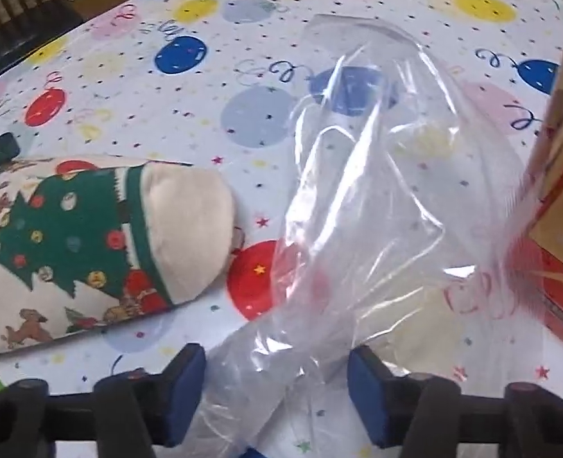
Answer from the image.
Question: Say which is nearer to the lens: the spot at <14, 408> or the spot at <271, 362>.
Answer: The spot at <14, 408>

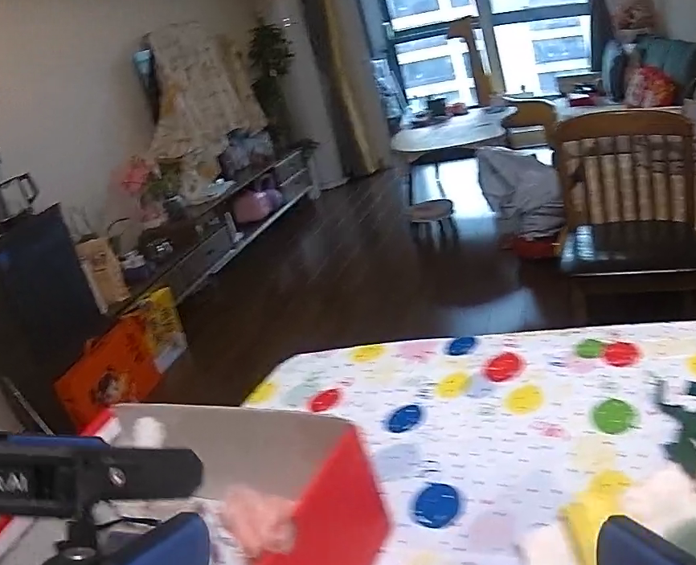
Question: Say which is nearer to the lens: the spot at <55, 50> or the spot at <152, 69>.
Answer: The spot at <55, 50>

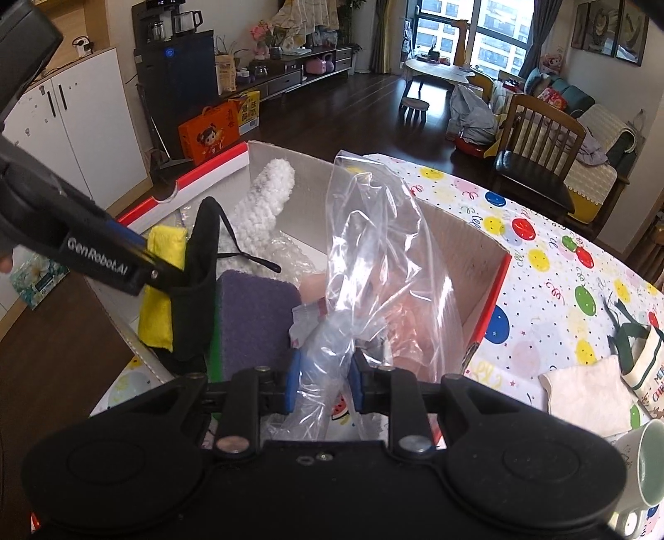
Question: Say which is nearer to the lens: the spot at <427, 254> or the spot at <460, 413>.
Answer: The spot at <460, 413>

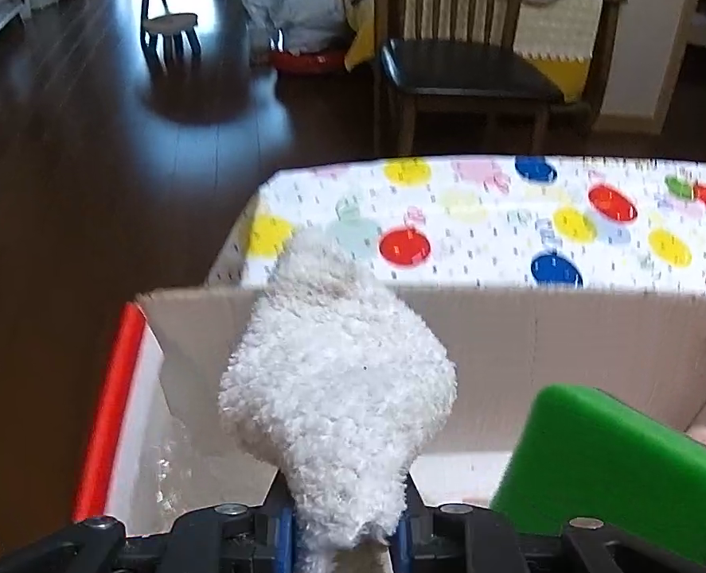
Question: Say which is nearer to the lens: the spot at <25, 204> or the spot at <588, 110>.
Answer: The spot at <25, 204>

